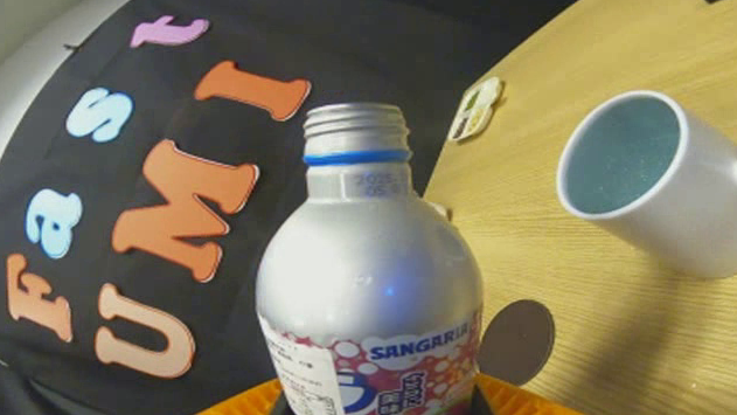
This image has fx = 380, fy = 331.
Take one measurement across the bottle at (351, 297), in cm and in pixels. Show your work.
True span ~ 5.8 cm
Opposite edges: (256, 291), (480, 307)
Apparent span = sqrt((480 - 256)**2 + (307 - 291)**2) = 225 px
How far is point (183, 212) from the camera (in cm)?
73.9
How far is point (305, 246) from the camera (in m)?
0.091
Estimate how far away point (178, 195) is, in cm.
73.5
